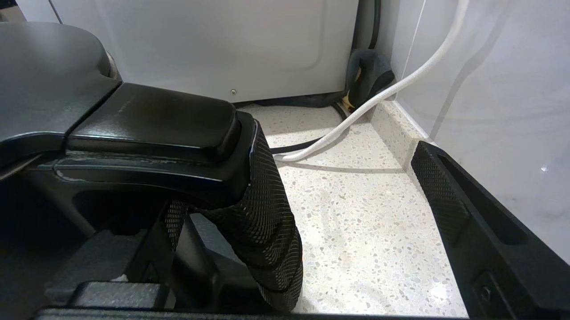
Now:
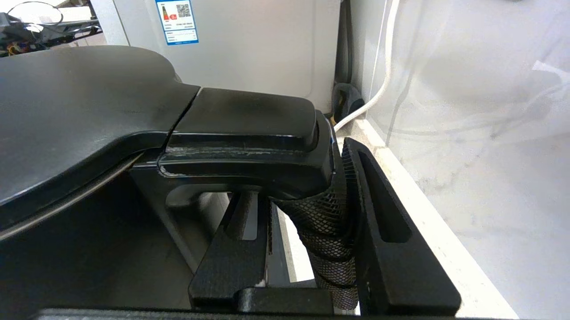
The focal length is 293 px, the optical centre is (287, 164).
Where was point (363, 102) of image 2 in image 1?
[394, 76]
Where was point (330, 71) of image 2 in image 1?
[347, 32]
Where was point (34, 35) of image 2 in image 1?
out of view
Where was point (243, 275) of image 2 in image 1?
on the gripper
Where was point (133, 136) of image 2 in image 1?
on the gripper
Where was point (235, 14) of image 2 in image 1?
out of view
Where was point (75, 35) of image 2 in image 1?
out of view
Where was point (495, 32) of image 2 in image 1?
out of view
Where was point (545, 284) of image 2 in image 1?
out of view
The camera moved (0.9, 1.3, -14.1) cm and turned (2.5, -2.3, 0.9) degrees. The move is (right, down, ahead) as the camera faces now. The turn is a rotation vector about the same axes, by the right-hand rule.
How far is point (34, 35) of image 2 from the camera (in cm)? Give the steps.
Same point in image 1: out of view, so can't triangulate
Estimated depth ≈ 104.7 cm
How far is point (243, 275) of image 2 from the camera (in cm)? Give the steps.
Same point in image 1: it moves with the camera, so can't triangulate
Estimated depth ≈ 7.1 cm
